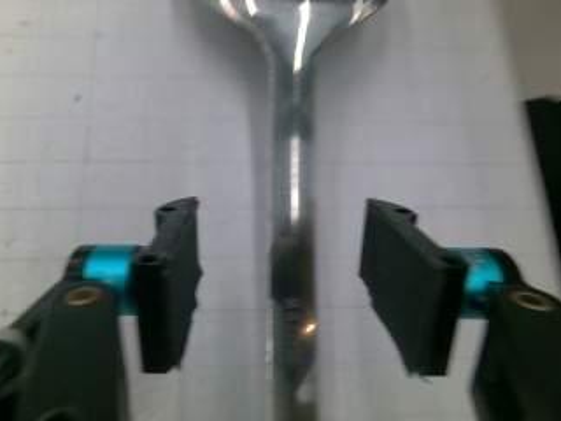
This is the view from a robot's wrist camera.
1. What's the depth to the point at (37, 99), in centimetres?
About 14.7 cm
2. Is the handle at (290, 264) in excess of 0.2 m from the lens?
No
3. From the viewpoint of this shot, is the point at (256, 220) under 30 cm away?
Yes
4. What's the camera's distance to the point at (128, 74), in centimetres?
About 15.5 cm
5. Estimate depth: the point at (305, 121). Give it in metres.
About 0.159 m
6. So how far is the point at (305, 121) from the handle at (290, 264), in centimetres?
About 6.0 cm
